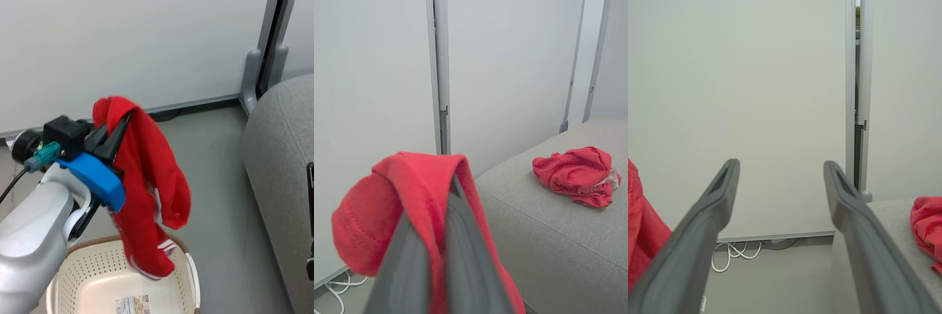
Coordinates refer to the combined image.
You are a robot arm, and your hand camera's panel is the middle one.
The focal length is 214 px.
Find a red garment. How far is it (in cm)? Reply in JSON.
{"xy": [575, 174], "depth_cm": 45.2}
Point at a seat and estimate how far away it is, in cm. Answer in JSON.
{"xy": [620, 236], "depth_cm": 37.7}
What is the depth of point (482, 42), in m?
0.81
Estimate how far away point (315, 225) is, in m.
0.59
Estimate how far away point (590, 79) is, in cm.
125.5
